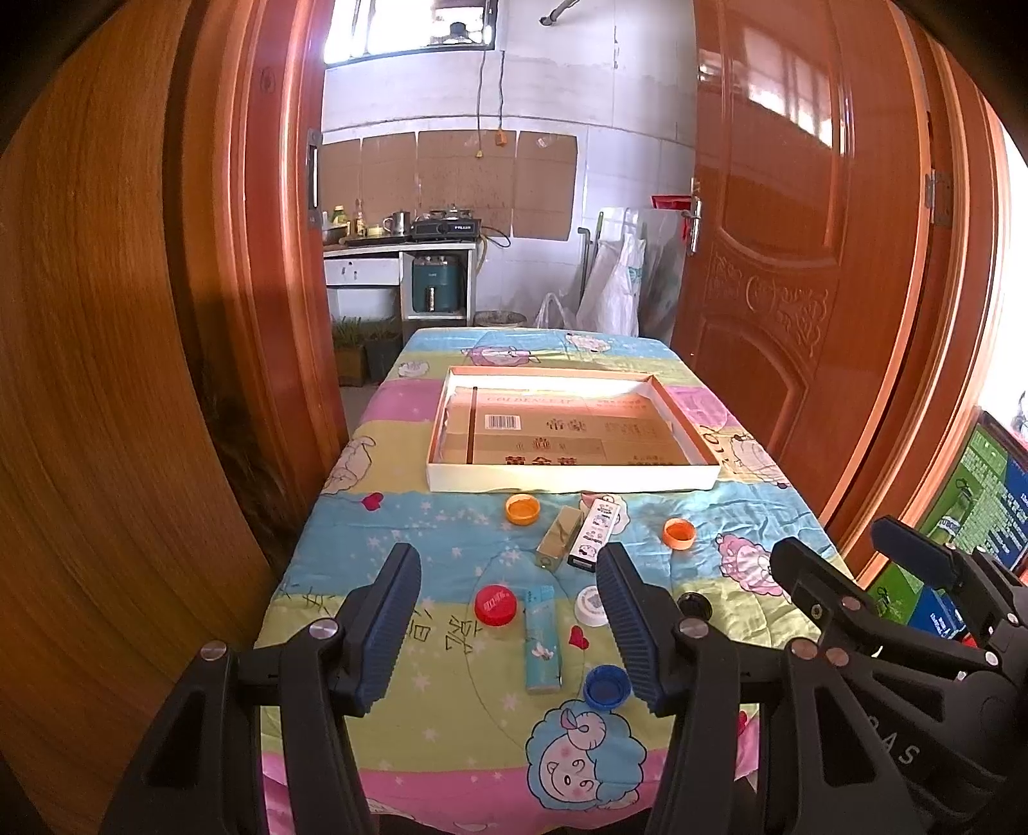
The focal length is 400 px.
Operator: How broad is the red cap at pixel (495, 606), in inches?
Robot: 1.2 in
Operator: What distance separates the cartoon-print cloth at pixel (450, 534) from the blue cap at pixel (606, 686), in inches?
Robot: 7.0 in
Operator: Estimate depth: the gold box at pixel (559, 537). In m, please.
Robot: 0.312 m
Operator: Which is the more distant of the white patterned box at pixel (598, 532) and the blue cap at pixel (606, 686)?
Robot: the white patterned box
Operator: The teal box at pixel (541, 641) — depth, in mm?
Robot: 244 mm
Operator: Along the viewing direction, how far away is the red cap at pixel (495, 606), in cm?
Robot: 26.1 cm
